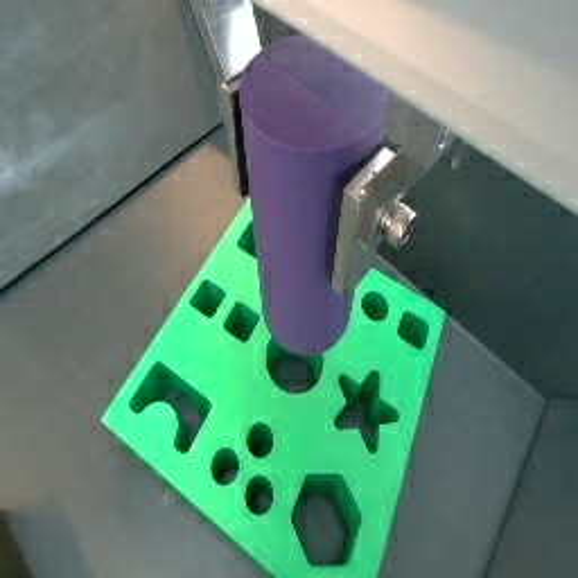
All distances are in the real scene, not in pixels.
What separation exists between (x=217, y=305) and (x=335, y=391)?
0.466 ft

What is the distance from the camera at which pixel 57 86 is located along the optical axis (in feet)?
1.380

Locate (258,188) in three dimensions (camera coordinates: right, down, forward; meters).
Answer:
(-0.009, -0.028, 0.130)

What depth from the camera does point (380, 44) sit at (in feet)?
0.238

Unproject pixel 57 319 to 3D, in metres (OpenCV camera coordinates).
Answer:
(-0.246, 0.025, 0.382)

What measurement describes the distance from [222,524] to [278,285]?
0.561ft

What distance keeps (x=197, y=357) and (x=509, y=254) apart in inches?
11.96

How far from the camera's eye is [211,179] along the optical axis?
1.595 ft

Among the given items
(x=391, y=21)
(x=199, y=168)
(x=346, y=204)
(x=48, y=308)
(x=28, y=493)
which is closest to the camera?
(x=391, y=21)

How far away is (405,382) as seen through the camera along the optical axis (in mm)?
313

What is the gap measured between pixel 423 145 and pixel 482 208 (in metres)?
0.289

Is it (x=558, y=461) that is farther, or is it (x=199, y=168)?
(x=199, y=168)

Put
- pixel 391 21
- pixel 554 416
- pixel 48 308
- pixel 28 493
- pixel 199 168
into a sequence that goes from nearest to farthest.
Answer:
pixel 391 21, pixel 28 493, pixel 554 416, pixel 48 308, pixel 199 168

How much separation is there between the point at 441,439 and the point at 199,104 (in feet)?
1.486

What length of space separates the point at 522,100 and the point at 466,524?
0.332 meters

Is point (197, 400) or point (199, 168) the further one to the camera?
point (199, 168)

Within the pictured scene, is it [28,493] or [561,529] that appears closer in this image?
[561,529]

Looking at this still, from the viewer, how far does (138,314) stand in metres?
0.389

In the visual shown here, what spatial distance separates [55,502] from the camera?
0.998 ft

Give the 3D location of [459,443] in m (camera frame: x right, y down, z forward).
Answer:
(0.173, 0.113, 0.341)

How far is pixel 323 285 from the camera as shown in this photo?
6.02 inches

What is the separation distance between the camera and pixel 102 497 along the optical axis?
307mm

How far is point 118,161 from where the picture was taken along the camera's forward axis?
456 mm
